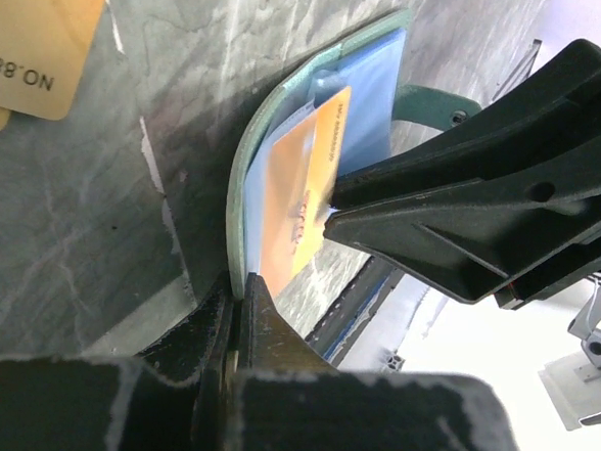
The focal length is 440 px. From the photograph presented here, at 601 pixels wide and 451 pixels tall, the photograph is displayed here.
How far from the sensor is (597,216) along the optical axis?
0.166m

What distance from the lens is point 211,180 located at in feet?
0.458

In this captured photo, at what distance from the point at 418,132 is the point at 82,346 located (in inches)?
10.33

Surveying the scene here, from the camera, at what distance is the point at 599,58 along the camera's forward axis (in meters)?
0.172

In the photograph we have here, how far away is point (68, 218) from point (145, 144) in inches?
1.03

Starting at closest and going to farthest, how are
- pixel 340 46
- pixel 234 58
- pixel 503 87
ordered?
1. pixel 234 58
2. pixel 340 46
3. pixel 503 87

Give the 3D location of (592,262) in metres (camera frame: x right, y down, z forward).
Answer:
(0.115, 0.015, 0.183)

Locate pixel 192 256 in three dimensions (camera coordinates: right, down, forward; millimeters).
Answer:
(-37, 11, 149)

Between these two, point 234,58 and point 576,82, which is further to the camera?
point 576,82

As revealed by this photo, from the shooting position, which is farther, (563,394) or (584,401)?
(563,394)

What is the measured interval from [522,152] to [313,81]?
0.093 metres

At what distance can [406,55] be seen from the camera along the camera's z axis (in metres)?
0.235

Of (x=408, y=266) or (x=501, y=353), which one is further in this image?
(x=501, y=353)

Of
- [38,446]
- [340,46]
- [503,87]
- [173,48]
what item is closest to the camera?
[38,446]

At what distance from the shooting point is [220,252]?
16.3 cm

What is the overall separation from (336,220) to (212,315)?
3.70 inches

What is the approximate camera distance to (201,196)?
13.9cm

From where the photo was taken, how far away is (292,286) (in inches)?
9.59

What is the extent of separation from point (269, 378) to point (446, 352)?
1063mm

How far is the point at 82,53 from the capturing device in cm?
8.1

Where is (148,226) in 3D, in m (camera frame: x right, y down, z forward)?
(-0.044, 0.000, 0.123)

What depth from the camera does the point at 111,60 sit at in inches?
3.59

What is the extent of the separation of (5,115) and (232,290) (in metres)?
0.069
